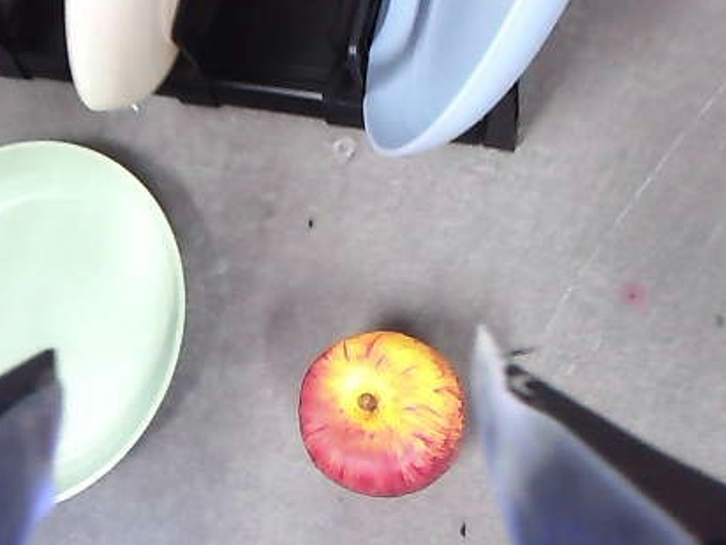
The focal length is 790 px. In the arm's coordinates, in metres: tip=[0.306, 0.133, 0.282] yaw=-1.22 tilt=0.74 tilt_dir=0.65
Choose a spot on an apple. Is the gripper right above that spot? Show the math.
Apple: at (385, 413)
Where the gripper would land: (403, 443)
Offset right in the picture ≈ -0.007 m
Offset up in the picture ≈ 0.012 m
Picture right, in the arm's axes = (cos(yaw), sin(yaw)) = (cos(-1.22), sin(-1.22)) = (0.344, -0.939)
Picture up, in the arm's axes = (-sin(yaw), cos(yaw)) = (0.939, 0.344)
Move = offset right × picture right + offset up × picture up = -0.007 × (0.344, -0.939) + 0.012 × (0.939, 0.344) = (0.009, 0.011) m
New position = tip + move = (0.306, 0.133) + (0.009, 0.011) = (0.315, 0.144) m
Length of the move = √(0.009² + 0.011²) = 0.014 m
Lined up (within 0.02 m)? 0.014 < 0.02, so yes
